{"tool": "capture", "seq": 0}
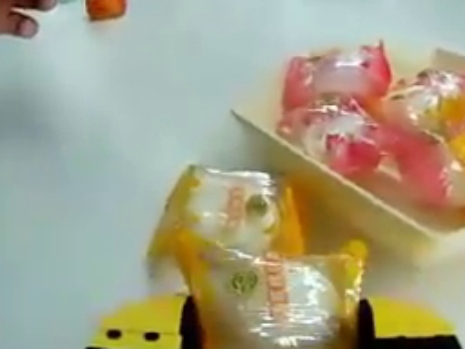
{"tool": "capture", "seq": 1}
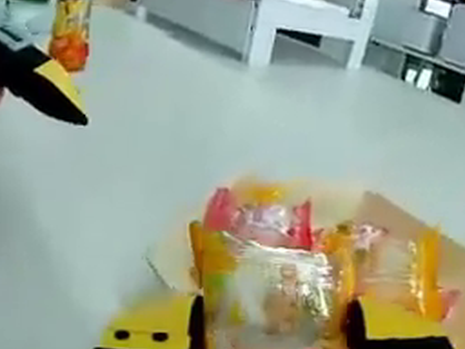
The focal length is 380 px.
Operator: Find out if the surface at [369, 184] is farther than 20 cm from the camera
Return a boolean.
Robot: True
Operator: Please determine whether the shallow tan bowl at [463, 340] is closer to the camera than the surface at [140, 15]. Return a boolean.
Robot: True
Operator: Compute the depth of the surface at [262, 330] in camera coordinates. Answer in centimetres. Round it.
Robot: 10
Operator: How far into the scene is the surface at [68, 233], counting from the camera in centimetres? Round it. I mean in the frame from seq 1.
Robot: 24
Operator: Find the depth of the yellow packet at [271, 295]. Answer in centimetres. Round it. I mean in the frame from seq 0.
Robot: 9
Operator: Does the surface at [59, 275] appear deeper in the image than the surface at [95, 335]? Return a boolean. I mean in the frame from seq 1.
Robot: True
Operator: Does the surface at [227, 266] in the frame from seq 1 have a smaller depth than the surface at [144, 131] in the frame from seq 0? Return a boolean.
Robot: True
